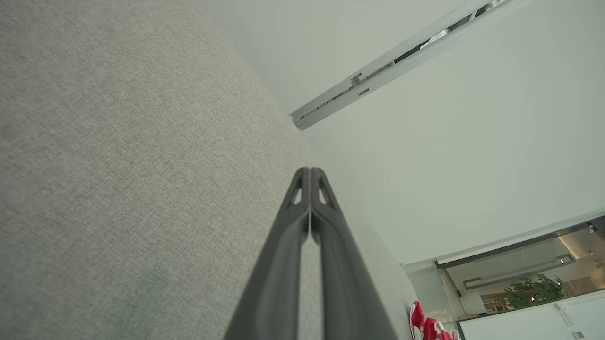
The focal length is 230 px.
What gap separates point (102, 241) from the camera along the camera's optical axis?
0.422 feet

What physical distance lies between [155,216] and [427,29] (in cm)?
73.6

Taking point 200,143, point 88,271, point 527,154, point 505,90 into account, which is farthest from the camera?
point 527,154

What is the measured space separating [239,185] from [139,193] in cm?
9.3

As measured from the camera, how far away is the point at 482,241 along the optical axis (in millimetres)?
1050

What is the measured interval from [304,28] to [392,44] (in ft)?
0.82

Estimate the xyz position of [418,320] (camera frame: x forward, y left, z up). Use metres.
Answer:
(0.479, -0.248, -0.344)

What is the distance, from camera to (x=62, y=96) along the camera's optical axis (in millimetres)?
139

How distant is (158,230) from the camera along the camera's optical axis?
0.510ft

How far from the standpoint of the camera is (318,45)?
2.146ft

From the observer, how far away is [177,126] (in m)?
0.20

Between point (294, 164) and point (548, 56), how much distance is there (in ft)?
2.62

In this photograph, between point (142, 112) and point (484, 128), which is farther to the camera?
point (484, 128)

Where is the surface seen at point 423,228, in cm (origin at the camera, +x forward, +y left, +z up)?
(104.3, -55.2, -31.1)

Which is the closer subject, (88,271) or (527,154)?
(88,271)

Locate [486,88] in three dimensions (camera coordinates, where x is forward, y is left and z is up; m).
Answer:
(0.670, -0.547, 0.218)

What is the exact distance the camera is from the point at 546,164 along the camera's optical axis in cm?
79.0

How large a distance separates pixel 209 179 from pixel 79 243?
0.10m

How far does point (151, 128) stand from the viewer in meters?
0.18

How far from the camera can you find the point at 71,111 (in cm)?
14.1

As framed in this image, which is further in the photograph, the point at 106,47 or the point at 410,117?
the point at 410,117

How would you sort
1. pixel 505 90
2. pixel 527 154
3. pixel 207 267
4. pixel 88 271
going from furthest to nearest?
pixel 527 154 > pixel 505 90 > pixel 207 267 > pixel 88 271

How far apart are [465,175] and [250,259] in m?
0.93
